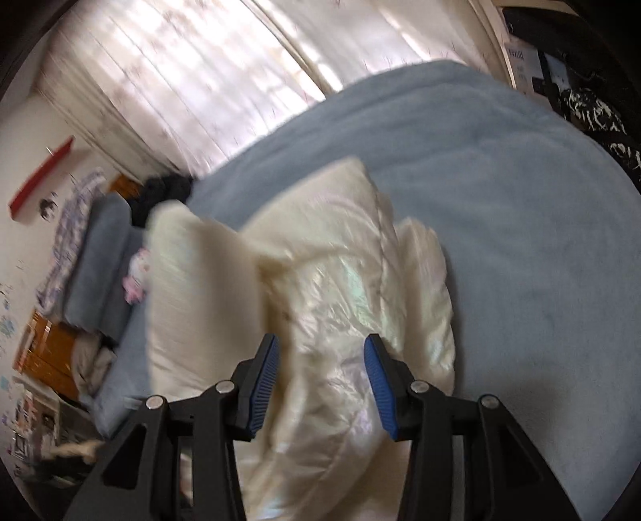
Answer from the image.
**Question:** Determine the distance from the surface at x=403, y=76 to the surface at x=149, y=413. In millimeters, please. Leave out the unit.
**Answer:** 959

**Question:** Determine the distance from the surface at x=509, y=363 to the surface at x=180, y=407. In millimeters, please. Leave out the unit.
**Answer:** 230

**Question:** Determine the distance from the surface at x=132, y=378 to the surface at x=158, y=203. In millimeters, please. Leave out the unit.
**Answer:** 988

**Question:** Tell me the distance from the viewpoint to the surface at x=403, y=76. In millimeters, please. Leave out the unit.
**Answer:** 597

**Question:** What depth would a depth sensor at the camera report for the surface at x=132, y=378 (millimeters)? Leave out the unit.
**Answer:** 543

